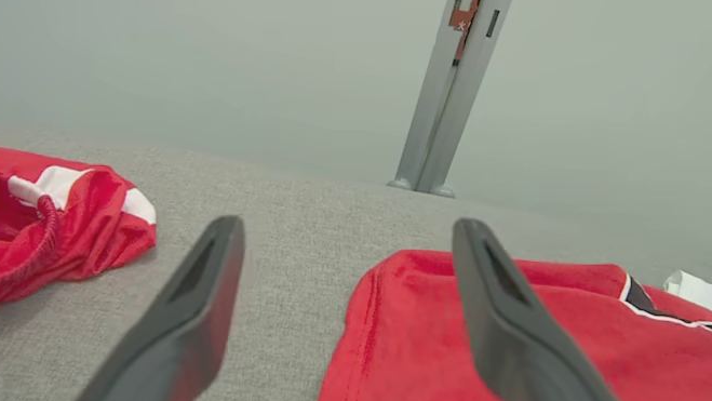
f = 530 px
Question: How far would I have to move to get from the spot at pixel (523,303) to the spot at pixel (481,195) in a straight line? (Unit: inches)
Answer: About 29.1 in.

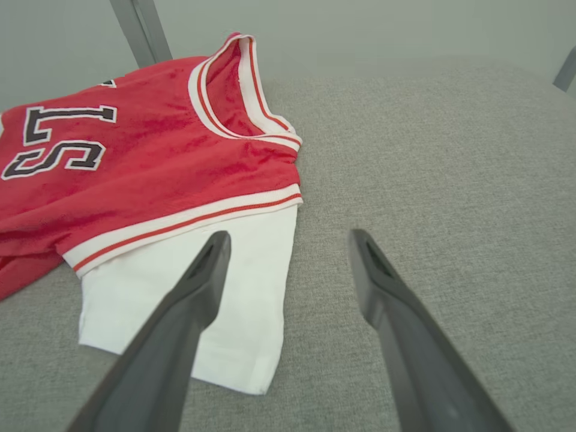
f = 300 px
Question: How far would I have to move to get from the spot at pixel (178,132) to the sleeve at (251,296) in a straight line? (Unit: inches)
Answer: About 5.9 in.

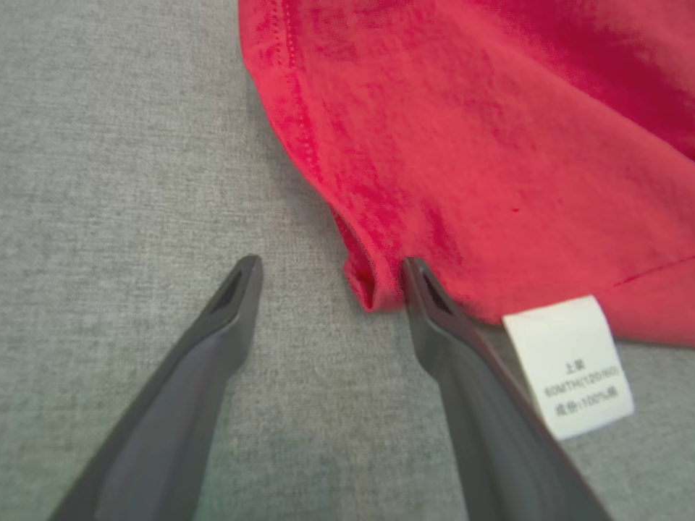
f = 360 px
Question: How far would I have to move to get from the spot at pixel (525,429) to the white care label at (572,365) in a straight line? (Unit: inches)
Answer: About 1.7 in.

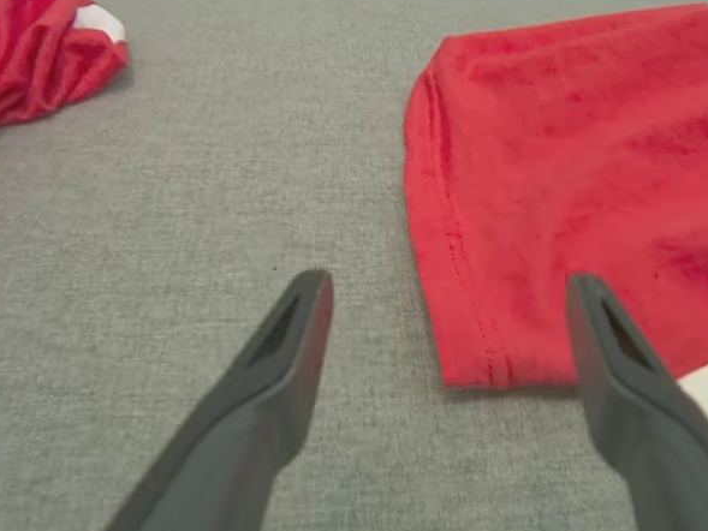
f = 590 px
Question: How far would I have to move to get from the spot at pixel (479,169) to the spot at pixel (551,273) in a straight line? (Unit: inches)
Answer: About 2.1 in.

